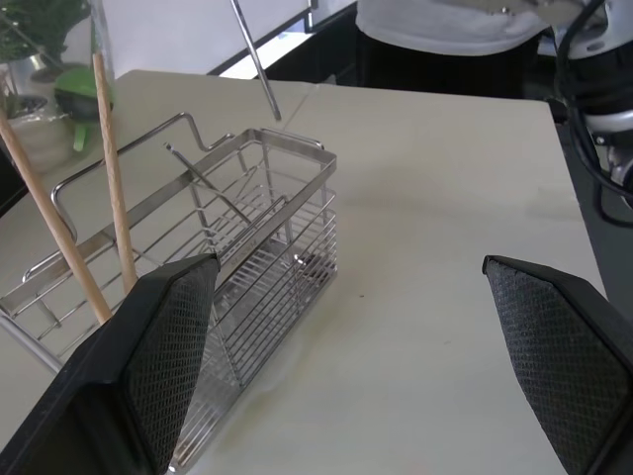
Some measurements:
Depth of the surface at (283,293) from the viewer in cm? Number only.
=> 33.5
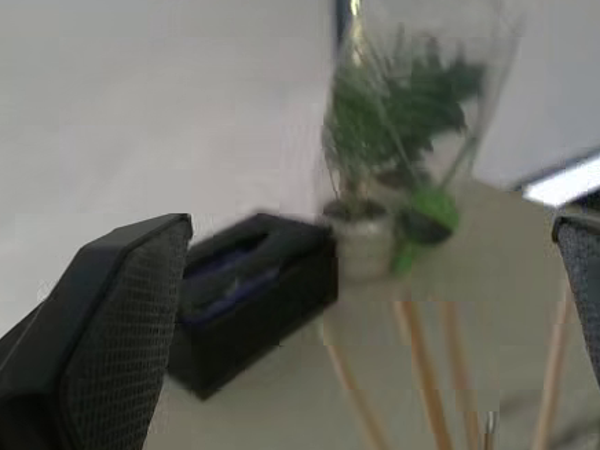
Depth of the surface at (434,158) from the viewer in cm? Number only.
=> 61.5
